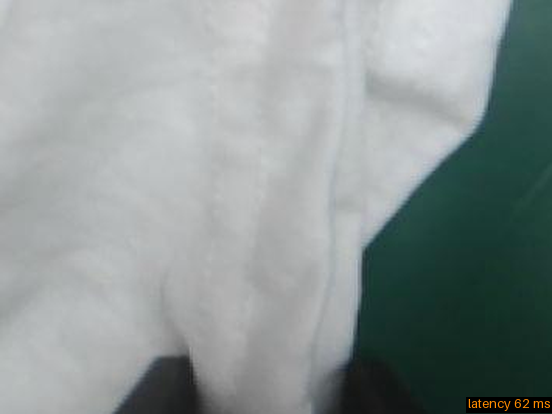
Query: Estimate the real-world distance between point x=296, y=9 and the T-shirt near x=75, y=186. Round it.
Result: approx 5 cm
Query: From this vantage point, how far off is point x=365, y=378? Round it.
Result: Point x=365, y=378 sits about 11 cm away.
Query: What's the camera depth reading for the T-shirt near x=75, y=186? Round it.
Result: 12 cm from the camera.
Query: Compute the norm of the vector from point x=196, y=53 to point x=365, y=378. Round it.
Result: About 5 cm apart.
